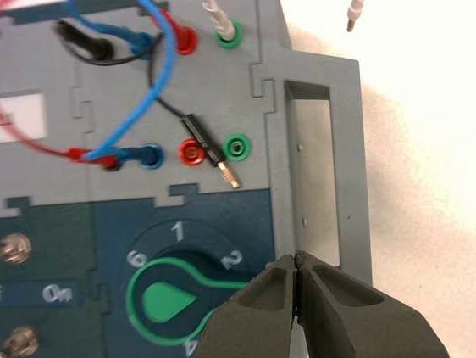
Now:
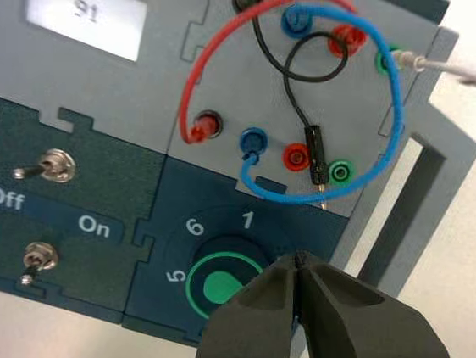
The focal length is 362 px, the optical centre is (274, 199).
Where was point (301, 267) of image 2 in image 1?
on the gripper
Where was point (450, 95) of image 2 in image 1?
out of view
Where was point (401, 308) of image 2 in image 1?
on the gripper
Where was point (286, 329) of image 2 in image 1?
on the gripper
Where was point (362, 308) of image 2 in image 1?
on the gripper
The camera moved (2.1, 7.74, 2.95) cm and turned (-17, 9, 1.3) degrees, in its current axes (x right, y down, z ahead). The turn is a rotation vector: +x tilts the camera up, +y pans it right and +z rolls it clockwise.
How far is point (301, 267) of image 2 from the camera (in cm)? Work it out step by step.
Same point in image 1: it moves with the camera, so can't triangulate
Depth ≈ 11.9 cm
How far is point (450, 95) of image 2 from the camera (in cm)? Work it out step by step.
Same point in image 1: out of view, so can't triangulate
Depth ≈ 25.7 cm
